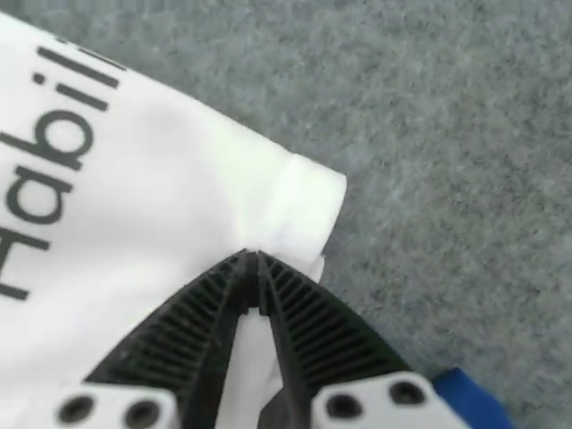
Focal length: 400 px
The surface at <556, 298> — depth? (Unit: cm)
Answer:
The depth is 15.4cm.
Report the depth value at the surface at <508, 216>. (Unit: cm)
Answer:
Its depth is about 14.4cm.
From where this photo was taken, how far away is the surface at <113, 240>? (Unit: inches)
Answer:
4.6in.
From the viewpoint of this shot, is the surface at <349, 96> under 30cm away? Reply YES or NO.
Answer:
YES
